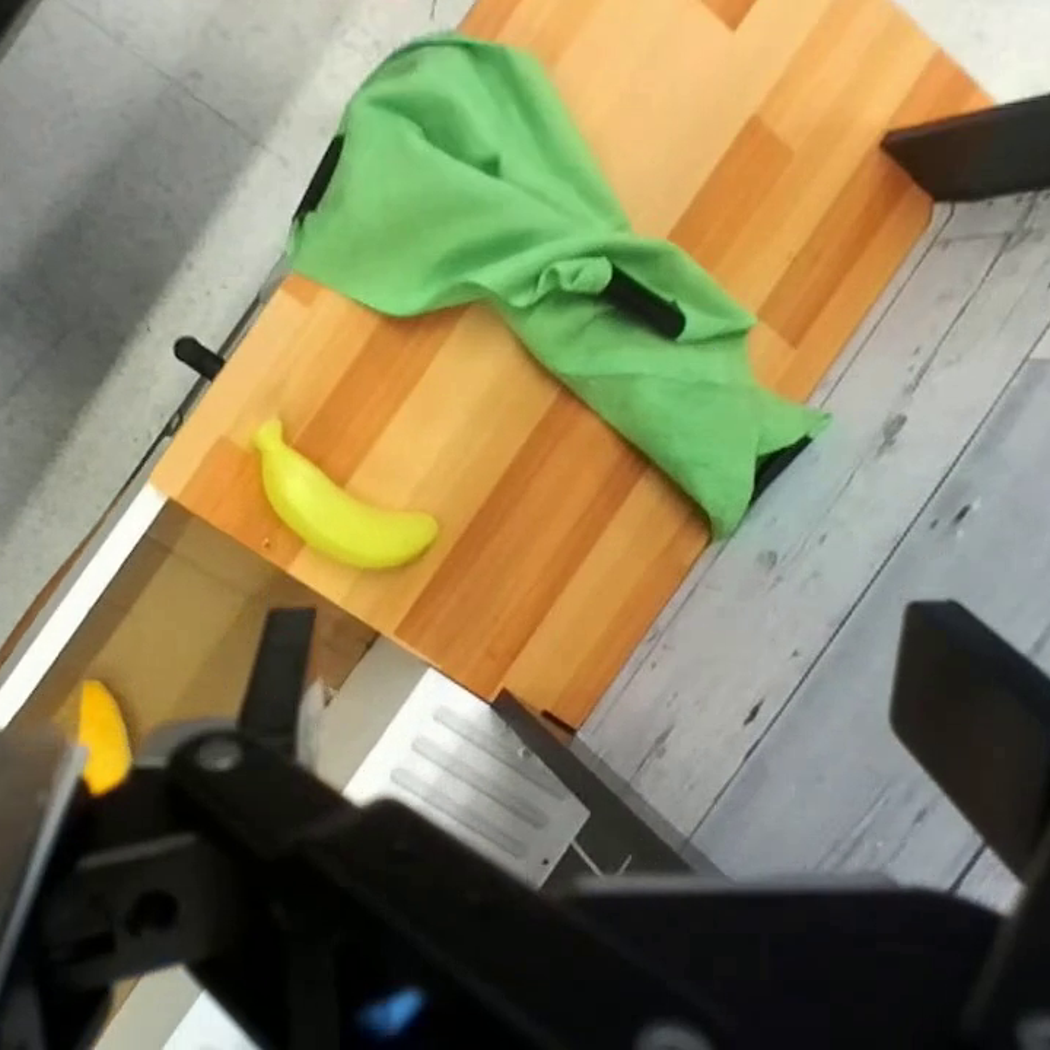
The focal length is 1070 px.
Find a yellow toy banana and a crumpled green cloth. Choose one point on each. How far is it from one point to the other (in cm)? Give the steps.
Yellow toy banana: pixel (339, 512), depth ~ 47.4 cm
Crumpled green cloth: pixel (506, 206), depth ~ 45.2 cm
Gap in the image plane ~ 14.8 cm
Depth gap = 47.4 - 45.2 = 2.2 cm
Total distance = sqrt(gap in the image plane**2 + depth gap**2) = sqrt(14.8**2 + 2.2**2) = 15.0 cm
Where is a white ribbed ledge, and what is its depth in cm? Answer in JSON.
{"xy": [470, 775], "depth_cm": 53.1}
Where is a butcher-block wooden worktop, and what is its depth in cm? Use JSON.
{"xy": [521, 541], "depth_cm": 51.8}
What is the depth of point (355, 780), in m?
0.518
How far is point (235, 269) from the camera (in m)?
1.020
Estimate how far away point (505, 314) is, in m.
0.472
